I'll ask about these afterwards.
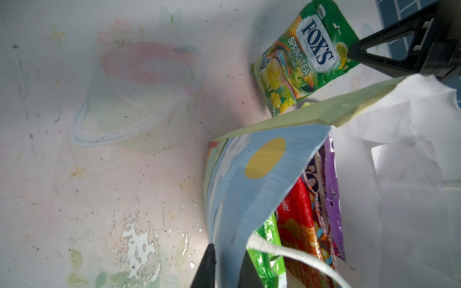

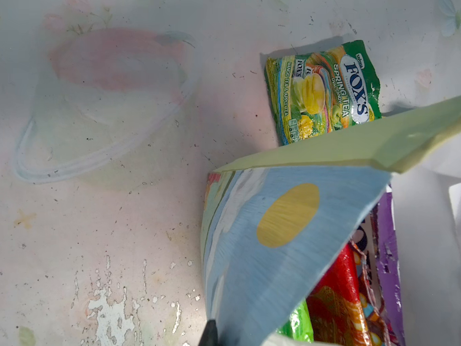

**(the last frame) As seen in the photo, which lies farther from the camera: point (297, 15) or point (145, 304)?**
point (297, 15)

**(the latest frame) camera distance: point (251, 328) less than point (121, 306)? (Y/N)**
Y

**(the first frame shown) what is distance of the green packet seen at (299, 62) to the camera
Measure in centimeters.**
25.7 cm

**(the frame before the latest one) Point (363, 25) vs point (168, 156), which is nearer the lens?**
point (168, 156)

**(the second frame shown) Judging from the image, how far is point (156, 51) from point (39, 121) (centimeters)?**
16.7 cm

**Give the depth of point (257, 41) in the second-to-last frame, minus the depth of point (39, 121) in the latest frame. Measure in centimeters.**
8.4 cm

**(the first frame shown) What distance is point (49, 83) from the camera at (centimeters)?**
26.7 cm

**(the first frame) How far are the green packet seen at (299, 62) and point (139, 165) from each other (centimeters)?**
31.9 cm

